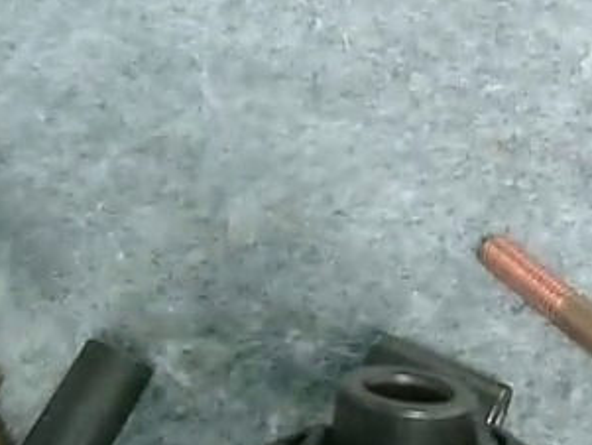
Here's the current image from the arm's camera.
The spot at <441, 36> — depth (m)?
about 0.272 metres
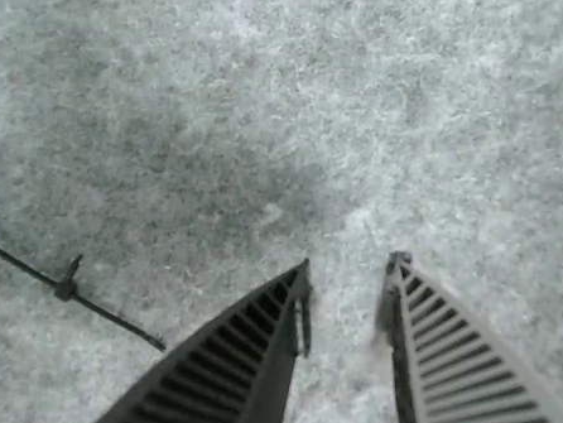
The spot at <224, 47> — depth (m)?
about 0.174 metres
